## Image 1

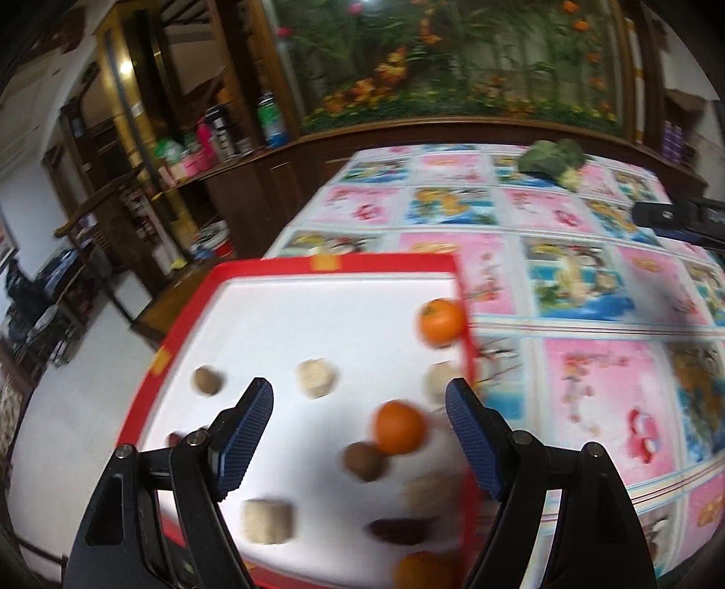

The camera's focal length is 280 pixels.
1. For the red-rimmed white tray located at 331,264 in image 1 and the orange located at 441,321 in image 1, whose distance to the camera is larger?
the red-rimmed white tray
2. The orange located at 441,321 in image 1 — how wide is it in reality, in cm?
3.6 centimetres
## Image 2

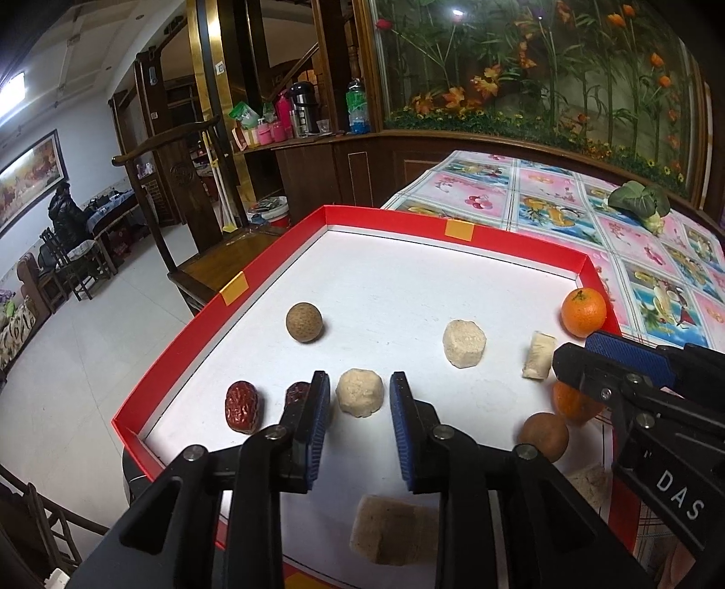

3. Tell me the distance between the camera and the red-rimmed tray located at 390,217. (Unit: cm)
24.9 centimetres
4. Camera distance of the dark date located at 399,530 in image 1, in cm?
11.0 centimetres
